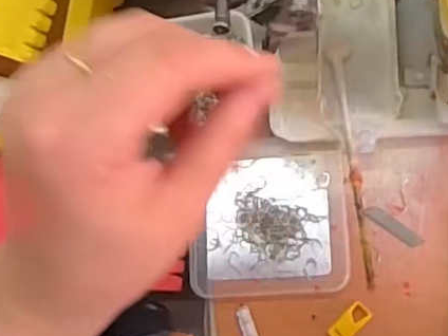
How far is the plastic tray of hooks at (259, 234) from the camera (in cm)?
41.6
